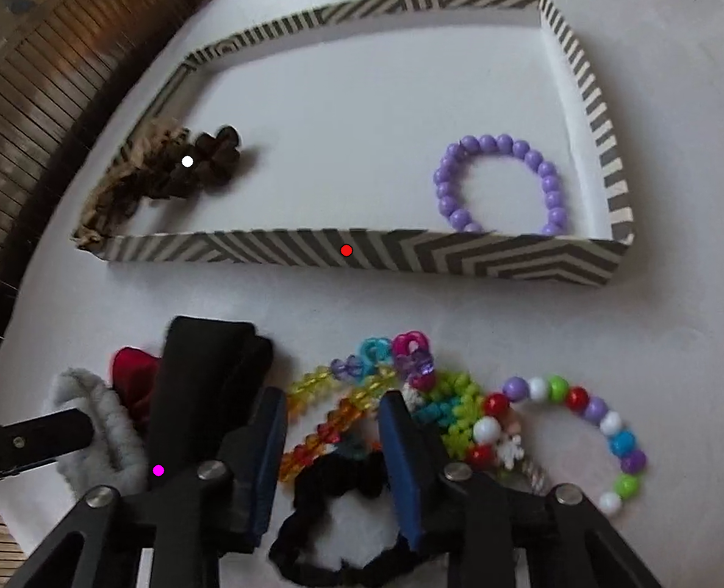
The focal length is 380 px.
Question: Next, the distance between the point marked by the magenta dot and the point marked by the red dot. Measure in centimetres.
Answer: 12.8

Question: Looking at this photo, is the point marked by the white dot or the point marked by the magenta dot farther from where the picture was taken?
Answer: point marked by the white dot

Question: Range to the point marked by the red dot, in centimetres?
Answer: 15.2

